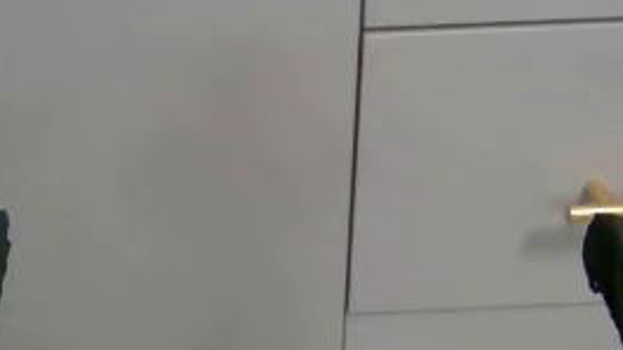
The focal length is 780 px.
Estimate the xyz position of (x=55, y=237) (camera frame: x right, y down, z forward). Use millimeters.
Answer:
(-164, 40, 483)

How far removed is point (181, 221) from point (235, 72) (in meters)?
0.110

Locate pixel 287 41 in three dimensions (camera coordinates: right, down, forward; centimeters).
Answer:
(-1.3, -7.0, 41.8)

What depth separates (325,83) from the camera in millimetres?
435

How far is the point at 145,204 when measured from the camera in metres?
0.473

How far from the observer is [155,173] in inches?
18.11

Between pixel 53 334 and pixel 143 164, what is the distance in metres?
0.169

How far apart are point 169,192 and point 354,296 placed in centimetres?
15.1

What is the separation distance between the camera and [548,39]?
435 millimetres

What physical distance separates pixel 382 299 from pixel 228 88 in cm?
19.4

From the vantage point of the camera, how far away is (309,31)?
417 millimetres

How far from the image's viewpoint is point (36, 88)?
1.379 ft

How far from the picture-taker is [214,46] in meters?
0.416

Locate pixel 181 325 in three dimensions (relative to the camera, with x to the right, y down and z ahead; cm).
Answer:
(-9.3, 10.7, 53.9)

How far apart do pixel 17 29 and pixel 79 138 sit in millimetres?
71

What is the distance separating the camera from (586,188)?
0.498m

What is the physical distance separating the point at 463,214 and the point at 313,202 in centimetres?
9.6

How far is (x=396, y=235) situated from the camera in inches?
19.81
